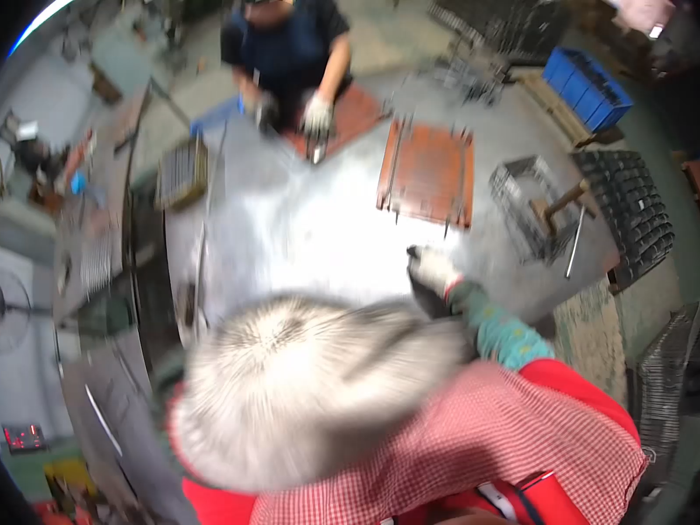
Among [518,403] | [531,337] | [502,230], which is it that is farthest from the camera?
[502,230]

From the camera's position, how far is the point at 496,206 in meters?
0.63

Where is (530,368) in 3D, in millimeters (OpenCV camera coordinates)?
(230, 136, 269)

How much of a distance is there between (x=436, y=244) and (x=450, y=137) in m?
0.33

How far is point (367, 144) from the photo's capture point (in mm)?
708

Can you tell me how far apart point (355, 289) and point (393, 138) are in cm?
43.0

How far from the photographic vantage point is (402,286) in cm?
60.3

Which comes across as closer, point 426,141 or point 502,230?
point 502,230

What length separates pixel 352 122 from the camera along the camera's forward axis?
28.57 inches

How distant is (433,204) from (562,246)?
39.2 cm

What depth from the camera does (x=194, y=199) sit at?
0.71 meters

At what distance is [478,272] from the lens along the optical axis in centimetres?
59.7

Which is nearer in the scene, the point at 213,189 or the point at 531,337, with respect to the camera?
the point at 531,337

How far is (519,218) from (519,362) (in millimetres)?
436

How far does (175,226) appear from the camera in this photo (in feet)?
2.35

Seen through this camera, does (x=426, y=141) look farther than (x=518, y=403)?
Yes

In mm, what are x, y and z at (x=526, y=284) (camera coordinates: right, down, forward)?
(444, 56, 576)

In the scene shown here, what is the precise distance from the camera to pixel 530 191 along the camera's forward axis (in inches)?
23.72

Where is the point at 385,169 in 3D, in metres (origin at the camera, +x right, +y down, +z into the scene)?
(0.092, -0.245, 0.675)

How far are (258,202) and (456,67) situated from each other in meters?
0.85

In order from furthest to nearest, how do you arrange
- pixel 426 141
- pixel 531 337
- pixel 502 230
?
pixel 426 141
pixel 502 230
pixel 531 337

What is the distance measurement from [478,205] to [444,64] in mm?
610

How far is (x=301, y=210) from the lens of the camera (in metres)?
0.68
